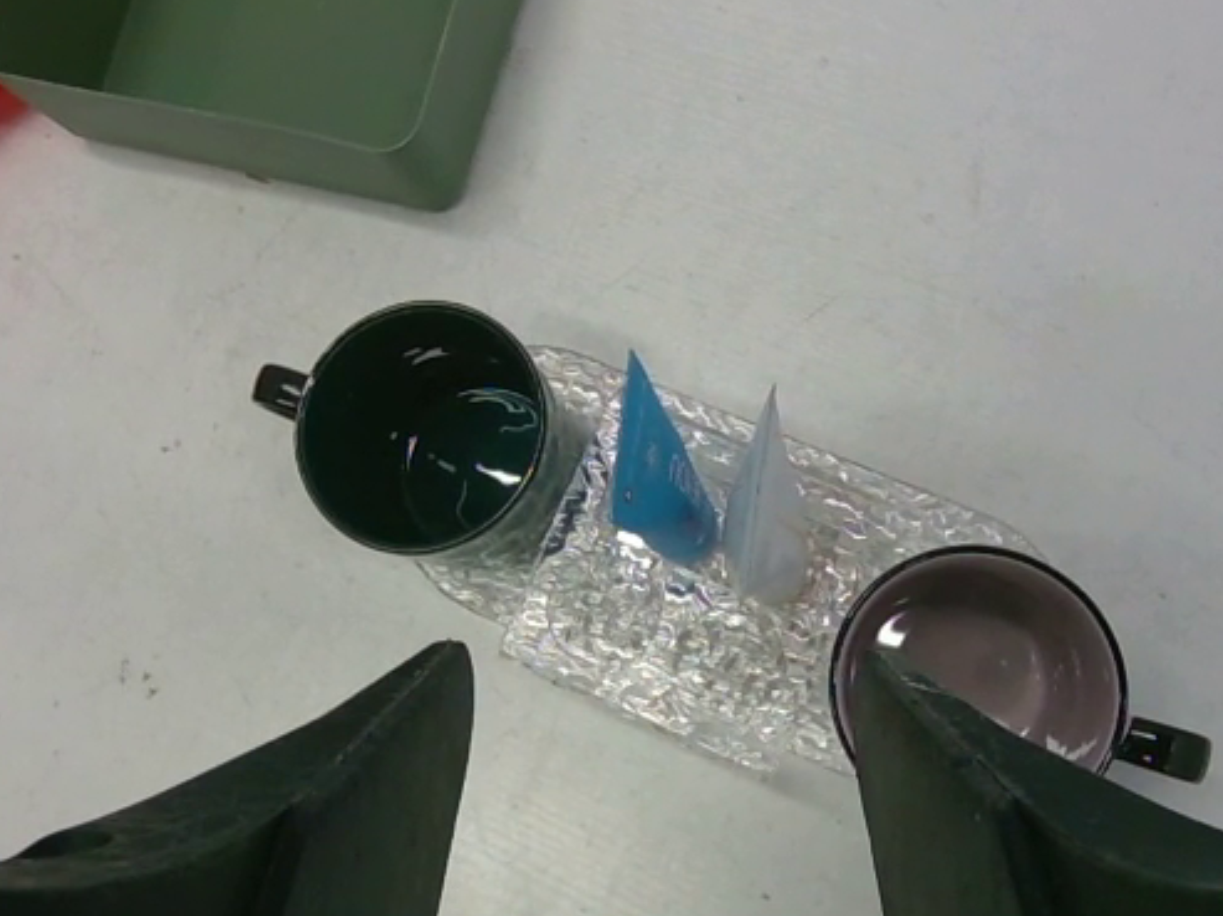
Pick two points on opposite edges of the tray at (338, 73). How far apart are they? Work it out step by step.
Actual size ≈ 20.5 cm
Edges: (1, 81), (494, 81)
Size in pixels = 494 − 1 = 493 px
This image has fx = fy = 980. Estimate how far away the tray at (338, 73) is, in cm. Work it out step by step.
Distance from the camera = focal length × actual size / size in pixels = 980 × 20.5 / 493 = 40.8 cm
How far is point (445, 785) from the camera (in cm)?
13.6
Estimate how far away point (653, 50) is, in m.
0.432
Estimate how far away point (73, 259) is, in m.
0.453
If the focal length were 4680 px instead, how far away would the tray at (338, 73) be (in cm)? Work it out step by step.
Distance from the camera = focal length × actual size / size in pixels = 4680 × 20.5 / 493 = 194.6 cm
